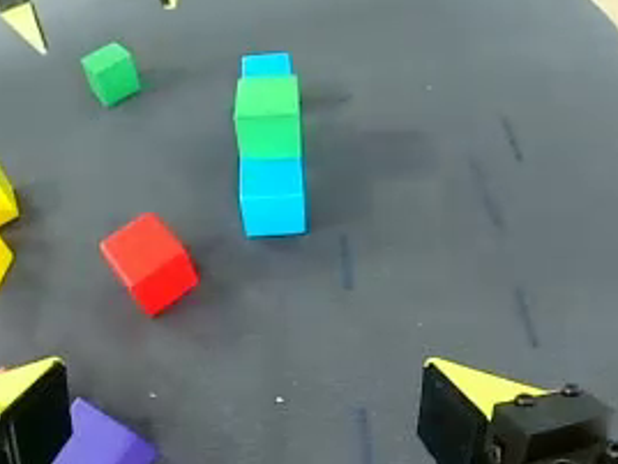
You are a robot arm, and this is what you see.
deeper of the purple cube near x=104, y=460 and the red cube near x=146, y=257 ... The red cube.
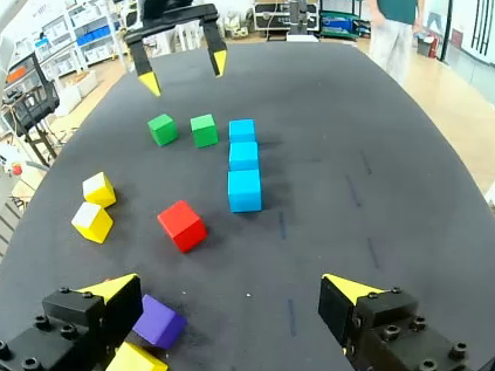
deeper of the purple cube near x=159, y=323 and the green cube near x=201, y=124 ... The green cube.
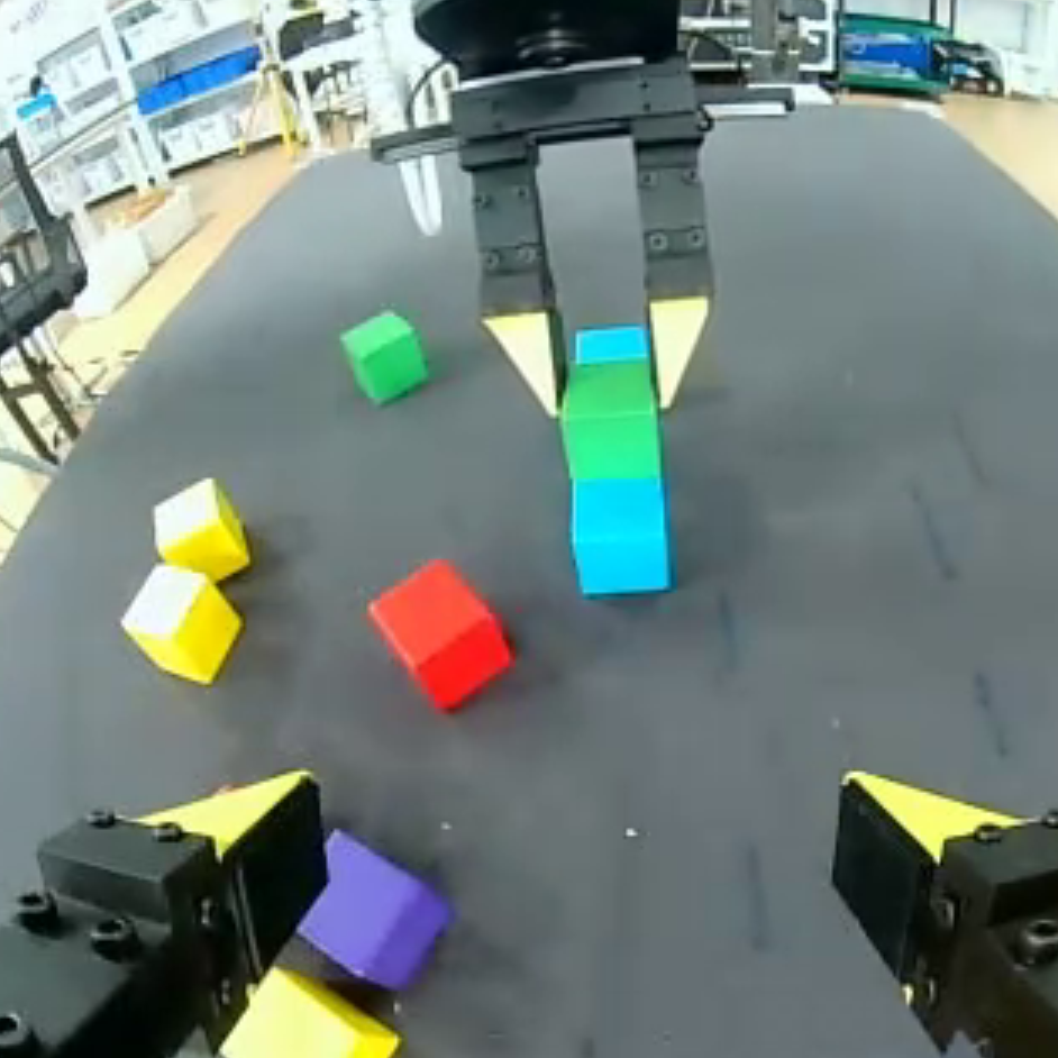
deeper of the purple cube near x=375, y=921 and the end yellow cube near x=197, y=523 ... The end yellow cube.
